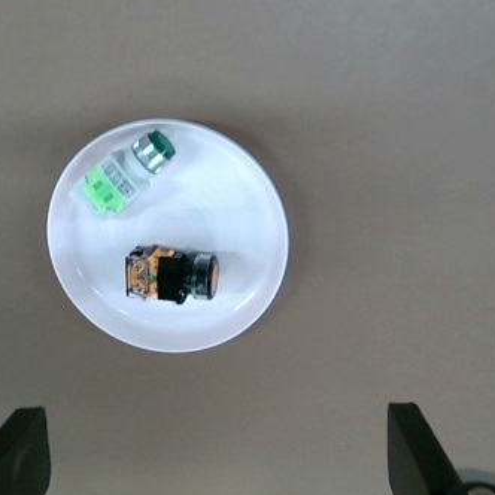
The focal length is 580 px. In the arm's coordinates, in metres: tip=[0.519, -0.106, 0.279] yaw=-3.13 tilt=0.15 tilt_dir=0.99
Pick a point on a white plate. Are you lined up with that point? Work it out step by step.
White plate: at (213, 202)
Spot straight below the gripper: (267, 197)
Gap right in the picture ≈ -0.041 m
Gap up in the picture ≈ -0.006 m
Picture right, in the arm's axes = (cos(yaw), sin(yaw)) = (cos(-3.13), sin(-3.13)) = (-1.000, -0.012)
Picture up, in the arm's axes = (-sin(yaw), cos(yaw)) = (0.012, -1.000)
Move = gap right × picture right + gap up × picture up = -0.041 × (-1.000, -0.012) + (-0.006) × (0.012, -1.000) = (0.041, 0.006) m
Goal = tip + move = (0.519, -0.106) + (0.041, 0.006) = (0.560, -0.100) m
Distance to move = √(0.041² + 0.006²) = 0.041 m
Lined up (within 0.02 m)? 0.041 ≥ 0.02, so no
